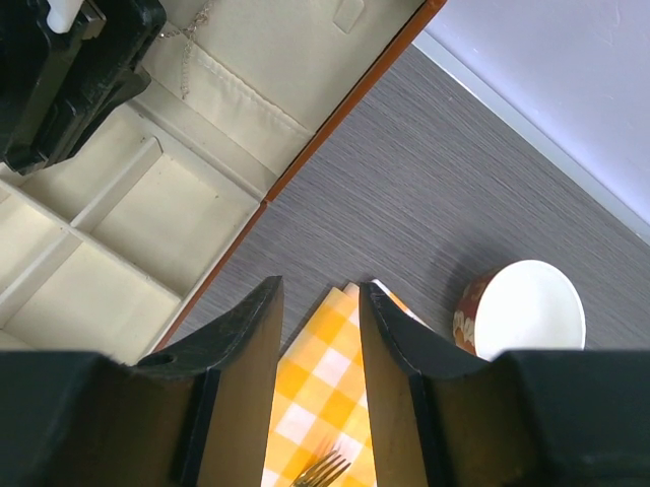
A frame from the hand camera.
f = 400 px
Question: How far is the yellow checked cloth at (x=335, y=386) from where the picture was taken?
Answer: About 32.7 centimeters.

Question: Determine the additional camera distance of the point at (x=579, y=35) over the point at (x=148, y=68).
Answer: Depth difference is 8.8 centimeters.

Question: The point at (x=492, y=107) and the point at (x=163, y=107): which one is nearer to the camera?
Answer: Should be the point at (x=163, y=107).

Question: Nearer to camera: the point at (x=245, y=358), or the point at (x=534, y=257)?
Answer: The point at (x=245, y=358) sits closer.

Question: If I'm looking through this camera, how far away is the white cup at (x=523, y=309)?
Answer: That's 36.4 centimeters.

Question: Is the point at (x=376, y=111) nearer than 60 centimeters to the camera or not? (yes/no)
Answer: Yes.

